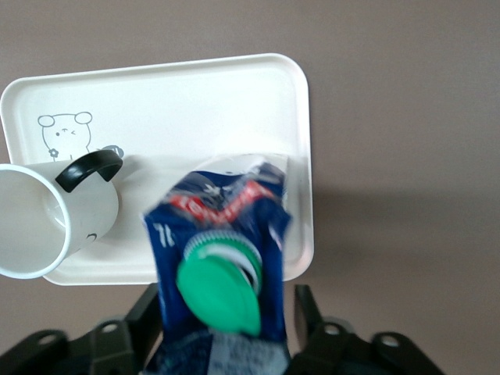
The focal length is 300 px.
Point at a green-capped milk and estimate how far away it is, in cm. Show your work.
Pixel: (219, 226)
Edges: (156, 267), (282, 269)
Apparent size = √((282 − 156)² + (269 − 267)²) = 126 px
Real size ≈ 4.6 cm
Depth = focal length × real size / apparent size = 300 × 4.6 / 126 = 11.0 cm
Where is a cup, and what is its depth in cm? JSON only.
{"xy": [46, 223], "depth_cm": 30.8}
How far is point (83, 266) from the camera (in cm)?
33.9
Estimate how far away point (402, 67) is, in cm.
27.5
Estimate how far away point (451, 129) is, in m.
0.280
